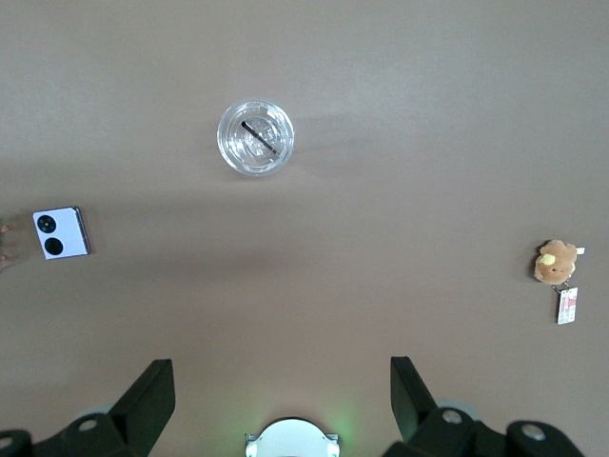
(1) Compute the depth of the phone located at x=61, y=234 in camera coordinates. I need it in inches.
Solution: Roughly 24.7 in from the viewpoint.
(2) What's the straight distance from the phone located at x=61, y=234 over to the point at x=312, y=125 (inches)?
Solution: Roughly 18.4 in in a straight line.
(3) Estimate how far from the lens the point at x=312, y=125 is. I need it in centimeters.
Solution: Close to 60.1 cm.
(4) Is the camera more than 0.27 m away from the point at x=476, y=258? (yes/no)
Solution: yes
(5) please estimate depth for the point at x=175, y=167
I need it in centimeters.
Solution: It's 61.7 cm away.
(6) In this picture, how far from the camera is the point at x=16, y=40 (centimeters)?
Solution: Looks like 57.4 cm.
